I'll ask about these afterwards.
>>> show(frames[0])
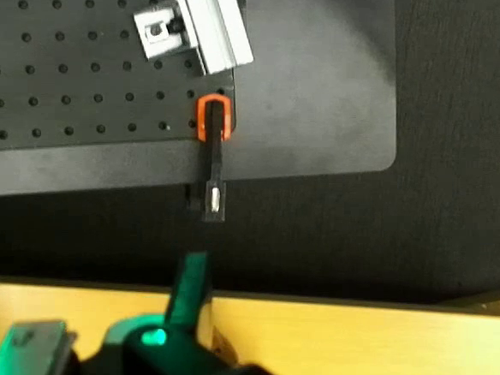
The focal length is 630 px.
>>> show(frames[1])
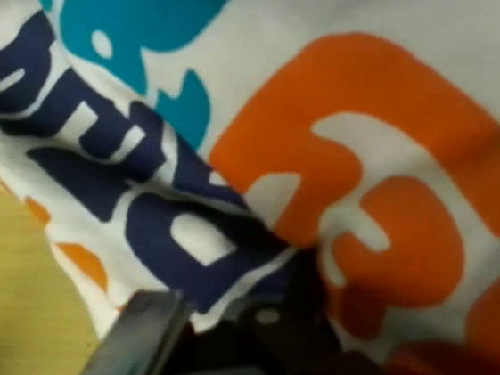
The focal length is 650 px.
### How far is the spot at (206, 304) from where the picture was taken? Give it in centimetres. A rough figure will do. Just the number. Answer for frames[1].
16

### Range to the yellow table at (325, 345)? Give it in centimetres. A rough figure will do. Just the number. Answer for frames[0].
69

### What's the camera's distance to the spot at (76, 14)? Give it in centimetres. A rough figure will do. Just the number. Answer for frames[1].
15

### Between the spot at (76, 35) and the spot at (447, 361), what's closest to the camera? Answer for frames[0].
spot at (76, 35)

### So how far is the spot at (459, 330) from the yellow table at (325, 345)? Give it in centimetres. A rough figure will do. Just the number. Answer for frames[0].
16

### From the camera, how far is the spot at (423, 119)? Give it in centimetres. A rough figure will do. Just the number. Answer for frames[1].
12

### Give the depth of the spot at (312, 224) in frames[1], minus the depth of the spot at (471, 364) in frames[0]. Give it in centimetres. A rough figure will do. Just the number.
-59

